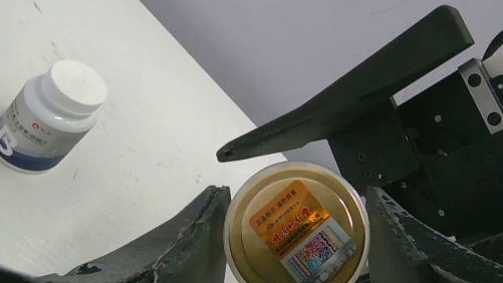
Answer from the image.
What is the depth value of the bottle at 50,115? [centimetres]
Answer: 26.2 cm
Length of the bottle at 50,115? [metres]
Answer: 0.091 m
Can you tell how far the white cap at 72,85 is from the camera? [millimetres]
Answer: 263 mm
